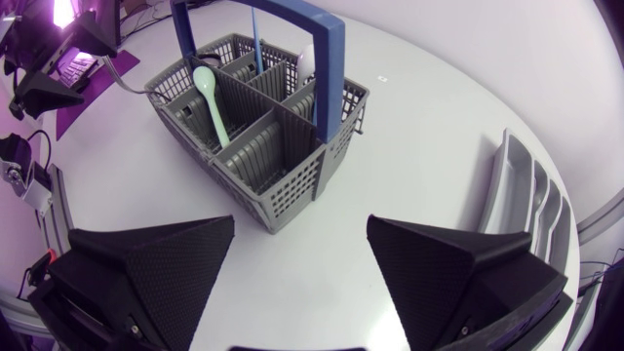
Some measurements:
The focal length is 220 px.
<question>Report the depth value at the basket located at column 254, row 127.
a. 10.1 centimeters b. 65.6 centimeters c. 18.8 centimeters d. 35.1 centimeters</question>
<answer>c</answer>
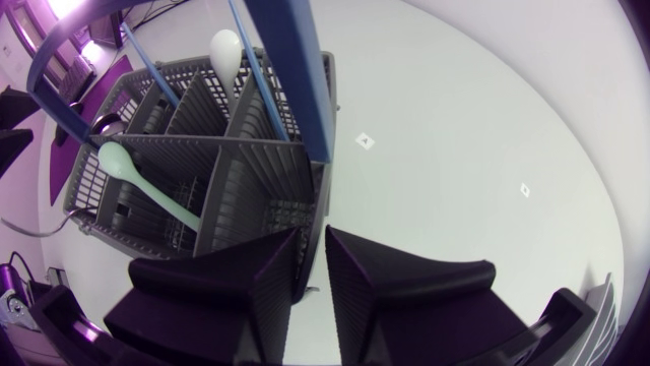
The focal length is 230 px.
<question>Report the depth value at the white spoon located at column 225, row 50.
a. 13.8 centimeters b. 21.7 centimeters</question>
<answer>a</answer>
